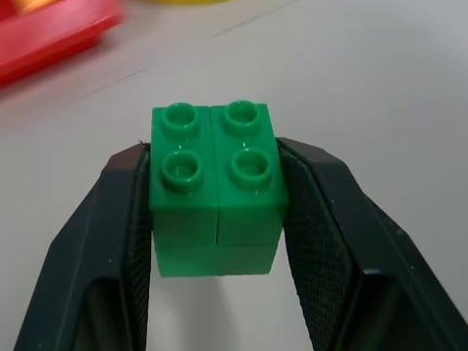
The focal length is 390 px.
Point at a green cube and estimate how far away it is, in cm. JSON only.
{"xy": [183, 183], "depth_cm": 8.1}
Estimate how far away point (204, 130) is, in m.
0.10
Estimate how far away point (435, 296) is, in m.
0.06
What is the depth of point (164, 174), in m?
0.08
